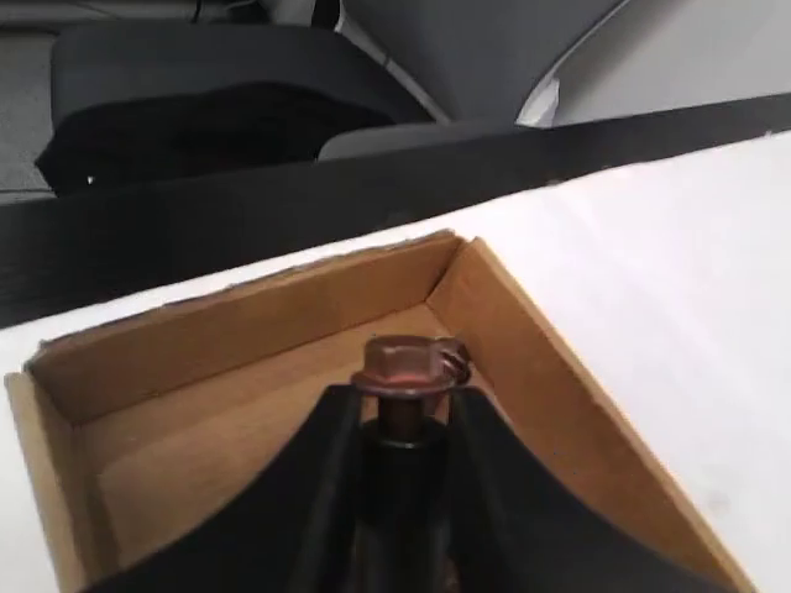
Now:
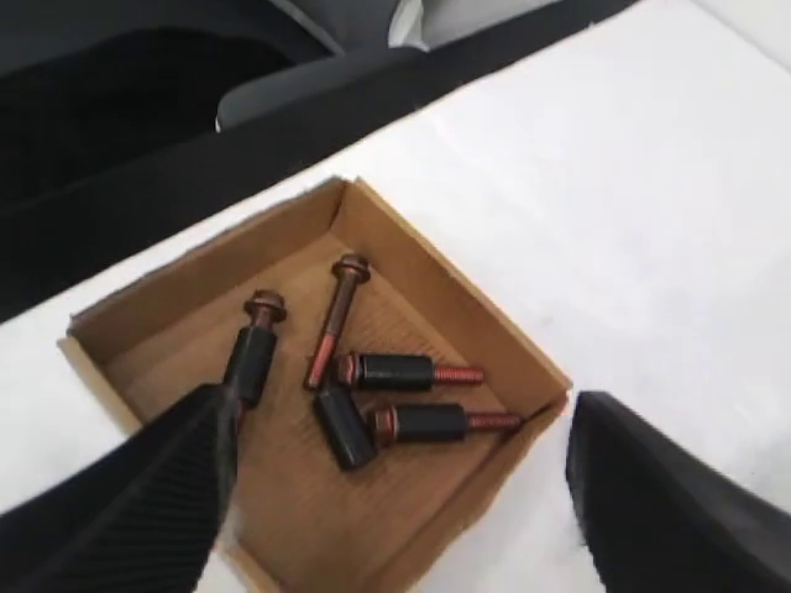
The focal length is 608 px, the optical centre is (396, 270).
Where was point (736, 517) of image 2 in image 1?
on the gripper
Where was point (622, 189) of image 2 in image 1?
out of view
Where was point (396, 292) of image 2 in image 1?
[501, 405]
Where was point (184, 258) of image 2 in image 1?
[225, 294]
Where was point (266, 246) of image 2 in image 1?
[339, 305]
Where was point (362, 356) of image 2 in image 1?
hidden
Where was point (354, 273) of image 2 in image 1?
[449, 368]
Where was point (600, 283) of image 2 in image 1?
[788, 454]
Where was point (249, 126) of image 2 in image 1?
[349, 163]
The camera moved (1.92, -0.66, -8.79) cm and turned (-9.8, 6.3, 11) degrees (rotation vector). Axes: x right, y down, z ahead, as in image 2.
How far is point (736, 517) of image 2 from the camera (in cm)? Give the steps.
Same point in image 1: it moves with the camera, so can't triangulate
Depth by eye ≈ 7.5 cm
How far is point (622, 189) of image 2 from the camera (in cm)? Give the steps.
Same point in image 1: out of view, so can't triangulate
Depth by eye ≈ 42.3 cm
